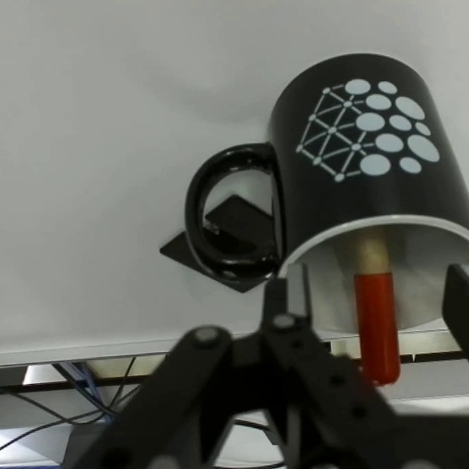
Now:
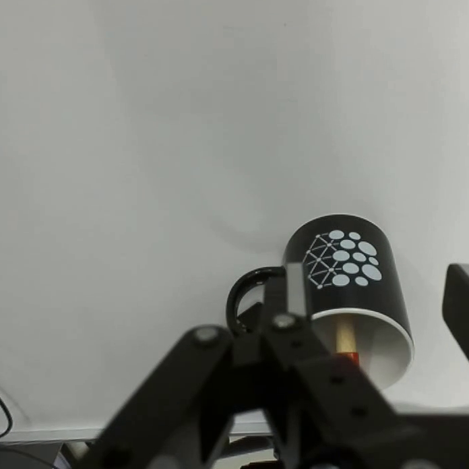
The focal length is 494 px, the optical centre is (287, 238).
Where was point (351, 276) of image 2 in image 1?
[392, 157]
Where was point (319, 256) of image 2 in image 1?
[332, 124]
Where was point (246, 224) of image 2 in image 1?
[208, 75]
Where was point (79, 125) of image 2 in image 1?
out of view
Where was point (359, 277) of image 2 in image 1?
[406, 157]
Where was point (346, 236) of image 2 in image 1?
[373, 88]
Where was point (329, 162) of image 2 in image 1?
out of view
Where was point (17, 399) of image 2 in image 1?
out of view
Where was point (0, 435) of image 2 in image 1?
out of view
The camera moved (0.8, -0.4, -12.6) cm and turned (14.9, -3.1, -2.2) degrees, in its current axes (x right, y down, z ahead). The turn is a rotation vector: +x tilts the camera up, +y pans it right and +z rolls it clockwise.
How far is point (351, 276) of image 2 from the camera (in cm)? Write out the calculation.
Same point in image 1: (392, 157)
Lens distortion: small
Corrected for the turn = (392, 157) rotated by (-14.9, 3.1, 2.2) degrees = (420, 291)
Parallax in x = 420 - 351 = 69 px
Pixels from centre = 420 - 287 = 133 px
Depth = (focal length * move right - pixels from centre * move ahead) / parallax = (494 * 0.8 - 133 * (-12.6)) / 69 = (395.2 - (-1675.8)) / 69 = 2071 / 69 = 30.0 cm
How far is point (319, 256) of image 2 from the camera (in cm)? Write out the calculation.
Same point in image 1: (332, 124)
Lens distortion: small
Corrected for the turn = (332, 124) rotated by (-14.9, 3.1, 2.2) degrees = (360, 256)
Parallax in x = 360 - 319 = 41 px
Pixels from centre = 360 - 287 = 73 px
Depth = (focal length * move right - pixels from centre * move ahead) / parallax = (494 * 0.8 - 73 * (-12.6)) / 41 = (395.2 - (-919.8)) / 41 = 1315 / 41 = 32.1 cm
